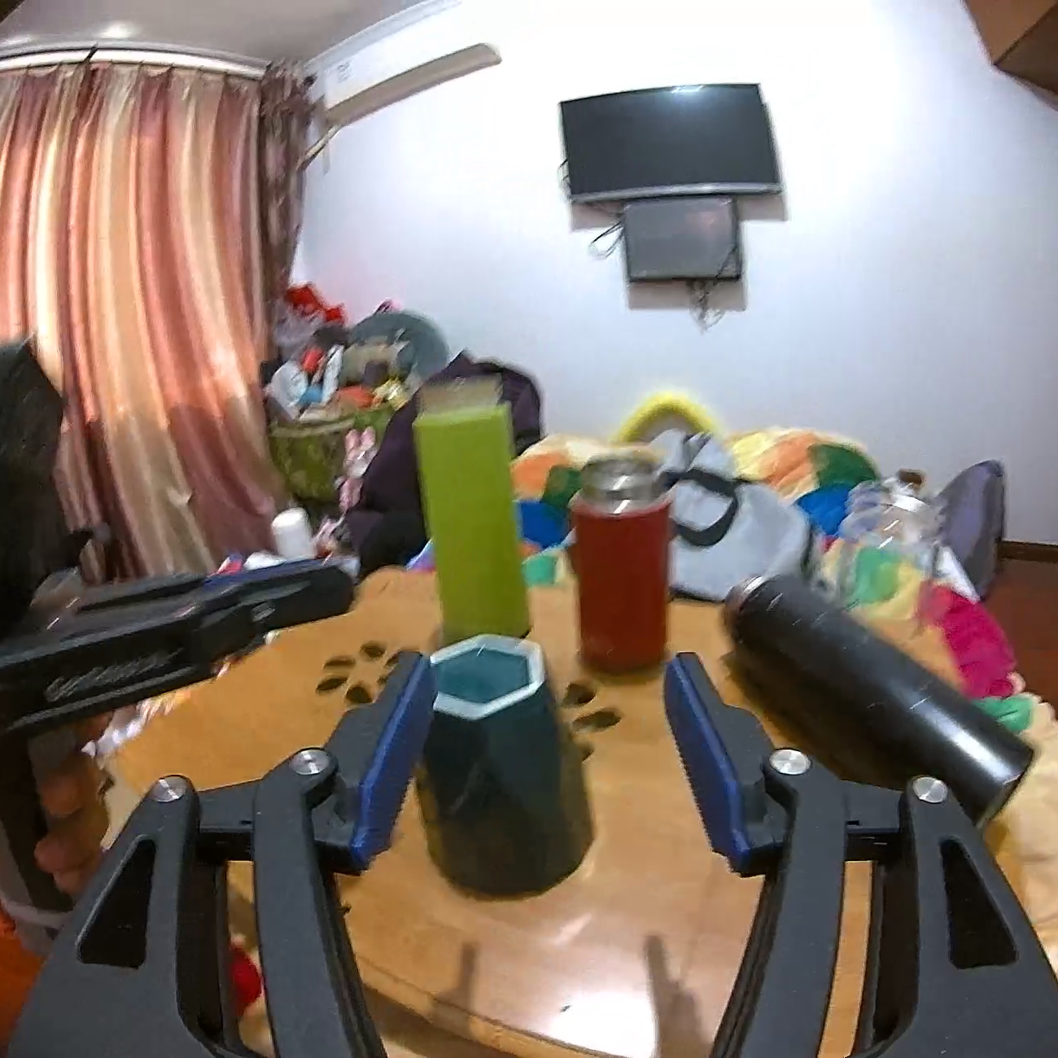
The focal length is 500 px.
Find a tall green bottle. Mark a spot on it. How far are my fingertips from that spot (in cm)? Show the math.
Where the fingertips would meet: at (548, 680), depth ≈ 12.9 cm
Tall green bottle: at (462, 424), depth ≈ 30.0 cm
Ahead = object depth - fingertip depth = 30.0 - 12.9 = 17.1 cm
Right of the fingertips ≈ -5.1 cm
Down from the fingertips ≈ -10.8 cm
Total distance = √(ahead² + right² + down²) = √(17.1² + (-5.1)² + (-10.8)²) = 20.9 cm
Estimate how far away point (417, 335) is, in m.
1.880
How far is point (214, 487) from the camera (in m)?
1.613
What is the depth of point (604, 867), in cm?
17.8
